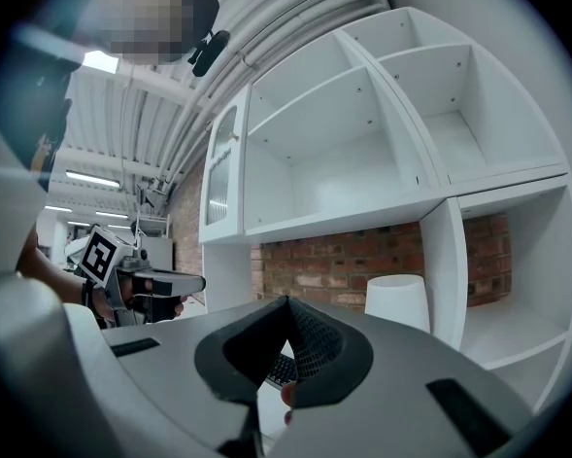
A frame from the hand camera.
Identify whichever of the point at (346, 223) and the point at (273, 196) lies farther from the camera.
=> the point at (273, 196)
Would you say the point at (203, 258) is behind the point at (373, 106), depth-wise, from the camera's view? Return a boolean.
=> true
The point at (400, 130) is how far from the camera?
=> about 8.1in
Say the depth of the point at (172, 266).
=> about 83.5in
